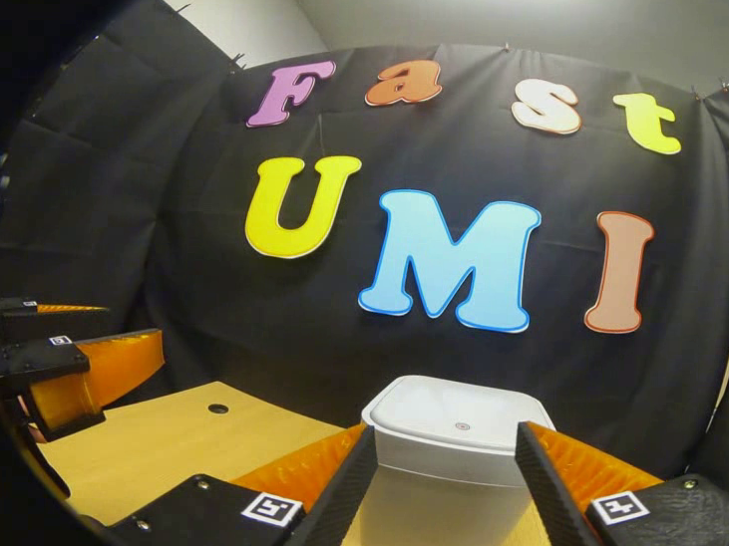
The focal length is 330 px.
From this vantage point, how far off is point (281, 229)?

30.7 inches

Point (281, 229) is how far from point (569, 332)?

28.3 inches

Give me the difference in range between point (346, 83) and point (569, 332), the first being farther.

11.9 inches

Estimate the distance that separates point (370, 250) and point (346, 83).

25.5 inches

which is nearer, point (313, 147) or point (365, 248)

Point (365, 248)

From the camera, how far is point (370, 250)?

27.4 inches

